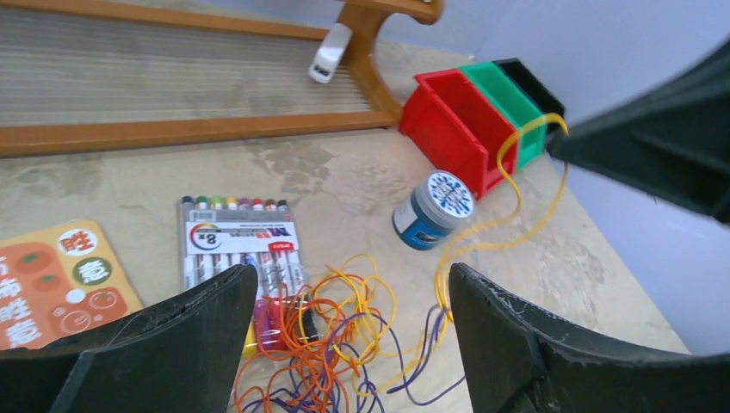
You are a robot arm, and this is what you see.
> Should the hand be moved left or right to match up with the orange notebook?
left
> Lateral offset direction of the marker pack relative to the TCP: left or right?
left
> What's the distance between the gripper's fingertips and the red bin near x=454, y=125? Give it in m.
0.369 m
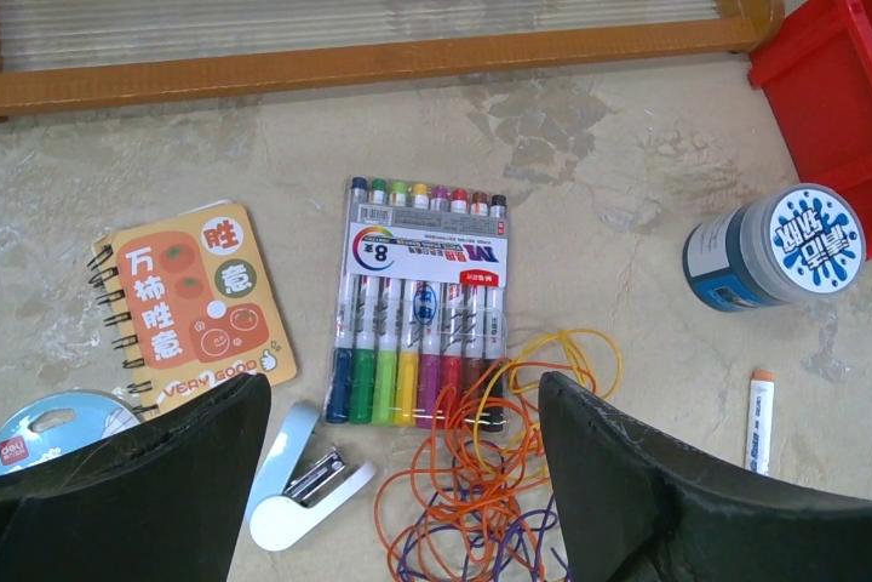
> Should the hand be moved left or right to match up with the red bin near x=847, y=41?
right
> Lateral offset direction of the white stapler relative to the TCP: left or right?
left
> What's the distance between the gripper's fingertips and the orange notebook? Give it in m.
0.184 m
